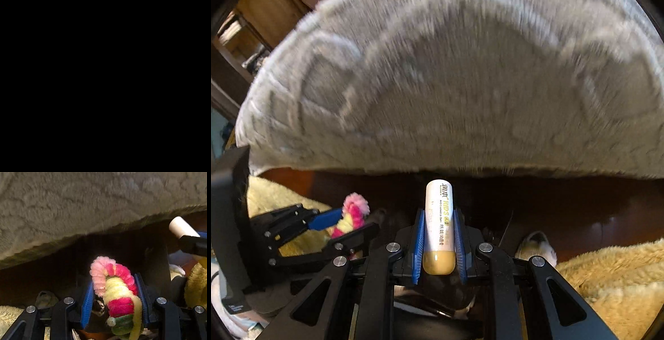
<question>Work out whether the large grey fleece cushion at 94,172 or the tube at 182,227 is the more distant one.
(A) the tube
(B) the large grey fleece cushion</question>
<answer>(A)</answer>
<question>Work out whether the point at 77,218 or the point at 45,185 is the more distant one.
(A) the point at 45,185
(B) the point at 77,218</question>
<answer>(B)</answer>
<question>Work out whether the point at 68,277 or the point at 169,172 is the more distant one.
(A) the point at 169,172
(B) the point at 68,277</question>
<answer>(B)</answer>
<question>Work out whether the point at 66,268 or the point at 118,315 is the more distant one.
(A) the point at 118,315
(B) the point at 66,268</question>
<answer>(B)</answer>
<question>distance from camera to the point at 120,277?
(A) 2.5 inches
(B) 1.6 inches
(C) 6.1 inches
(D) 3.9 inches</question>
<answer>(D)</answer>
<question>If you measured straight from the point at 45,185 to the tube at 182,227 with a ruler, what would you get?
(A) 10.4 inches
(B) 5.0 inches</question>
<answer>(B)</answer>
